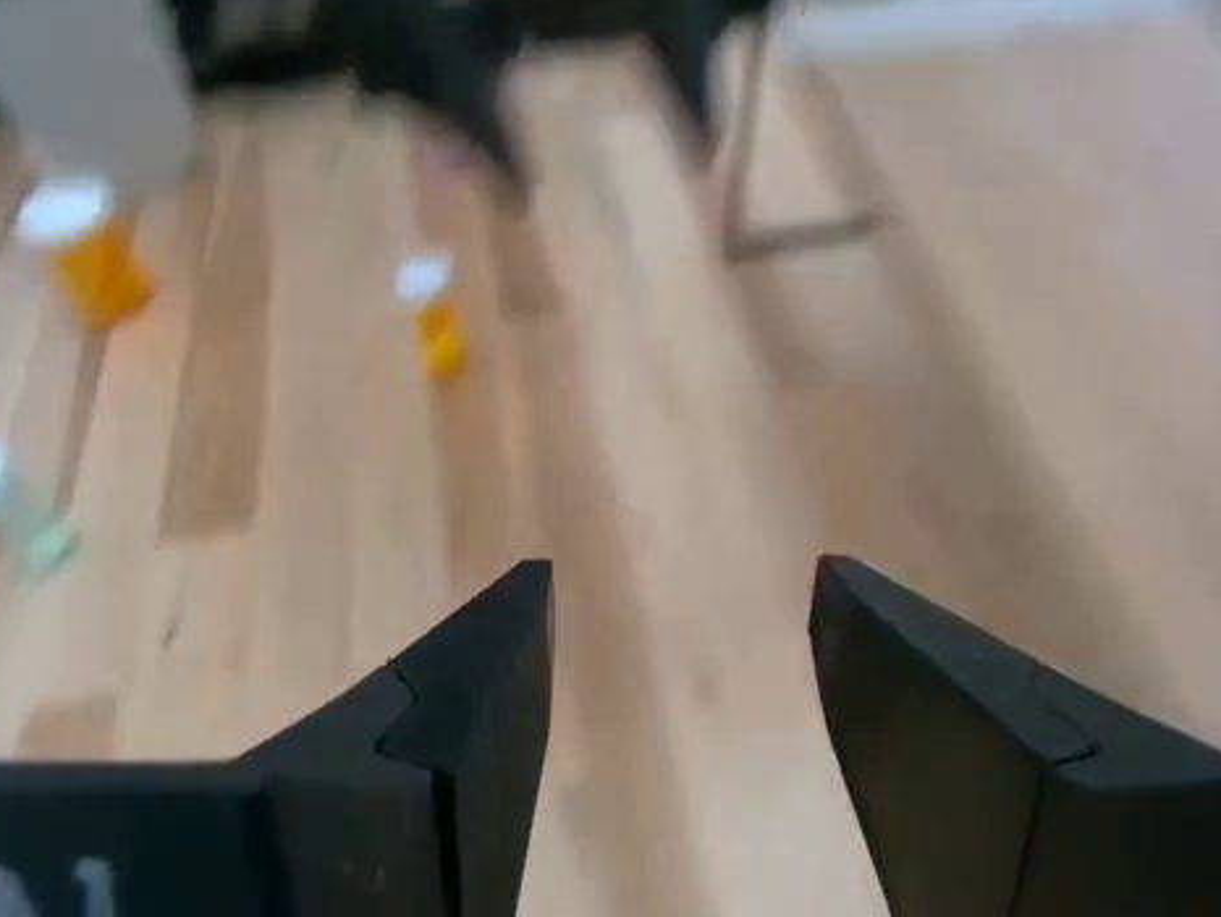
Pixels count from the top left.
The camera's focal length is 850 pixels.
To pick up the orange bottle located at 66,226, how wide is it across? Use cm. Leave out the unit.
4.4
